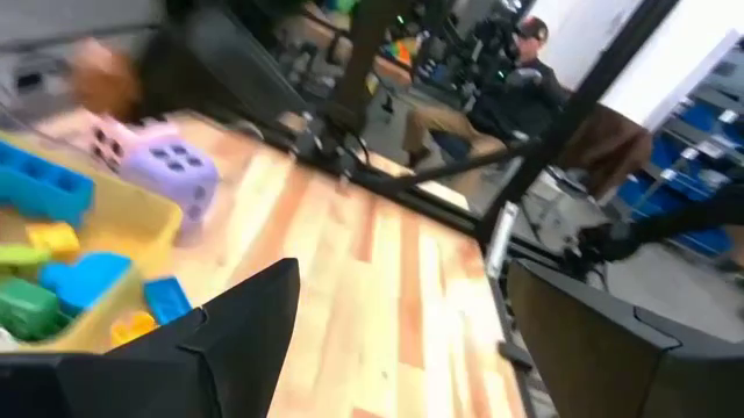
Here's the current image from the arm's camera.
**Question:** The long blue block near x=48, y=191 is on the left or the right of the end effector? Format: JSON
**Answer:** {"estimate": "left"}

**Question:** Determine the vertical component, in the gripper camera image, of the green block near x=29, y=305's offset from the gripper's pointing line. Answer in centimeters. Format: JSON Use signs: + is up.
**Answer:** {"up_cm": -10.3}

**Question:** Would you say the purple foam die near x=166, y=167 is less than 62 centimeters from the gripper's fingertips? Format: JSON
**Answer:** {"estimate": true}

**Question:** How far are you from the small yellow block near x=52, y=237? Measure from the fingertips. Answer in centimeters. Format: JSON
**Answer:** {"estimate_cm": 40.3}

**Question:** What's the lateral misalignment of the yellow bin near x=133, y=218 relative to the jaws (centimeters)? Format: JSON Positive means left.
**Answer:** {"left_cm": 27.3}

